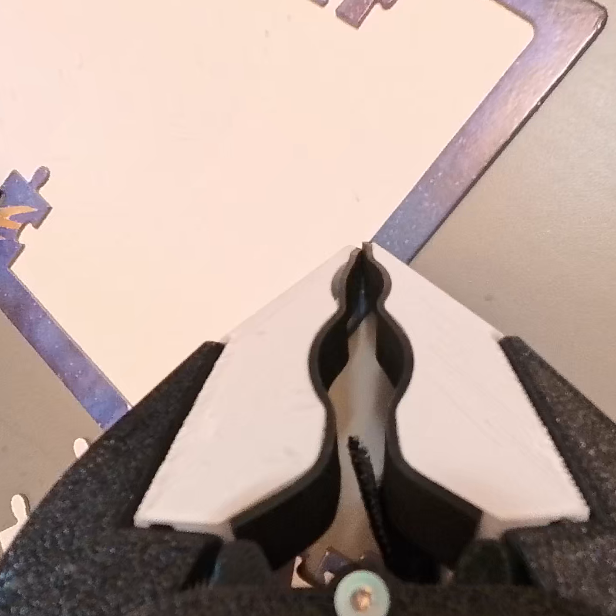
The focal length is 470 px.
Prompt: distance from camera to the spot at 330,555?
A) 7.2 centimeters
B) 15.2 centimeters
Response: B

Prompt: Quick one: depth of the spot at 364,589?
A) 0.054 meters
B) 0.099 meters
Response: A

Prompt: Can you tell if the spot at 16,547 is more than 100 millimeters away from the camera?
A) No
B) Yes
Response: A

